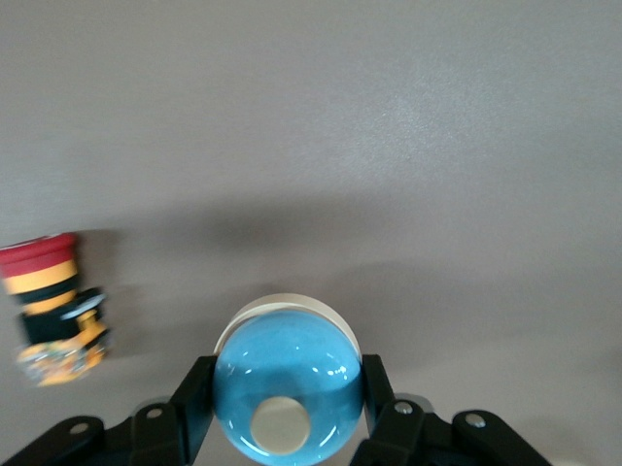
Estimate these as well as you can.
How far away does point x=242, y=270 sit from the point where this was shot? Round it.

approximately 21 centimetres

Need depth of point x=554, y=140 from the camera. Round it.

approximately 20 centimetres

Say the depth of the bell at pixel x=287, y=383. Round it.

approximately 13 centimetres

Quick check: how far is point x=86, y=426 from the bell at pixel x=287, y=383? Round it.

approximately 6 centimetres

